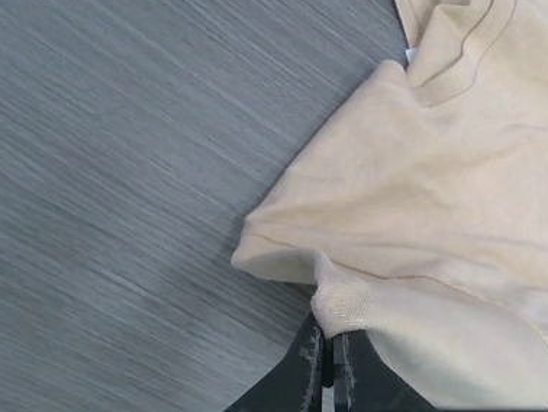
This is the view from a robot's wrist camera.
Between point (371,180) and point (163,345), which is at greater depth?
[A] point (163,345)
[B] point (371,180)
[B]

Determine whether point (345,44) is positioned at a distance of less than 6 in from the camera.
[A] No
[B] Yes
[A]

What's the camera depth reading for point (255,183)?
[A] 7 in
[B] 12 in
[B]

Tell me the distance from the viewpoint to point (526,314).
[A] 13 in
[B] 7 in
[A]

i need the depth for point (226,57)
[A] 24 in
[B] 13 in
[B]

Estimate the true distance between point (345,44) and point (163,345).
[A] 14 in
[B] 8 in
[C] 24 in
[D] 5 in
[B]

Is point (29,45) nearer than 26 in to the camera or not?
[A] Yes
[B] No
[A]

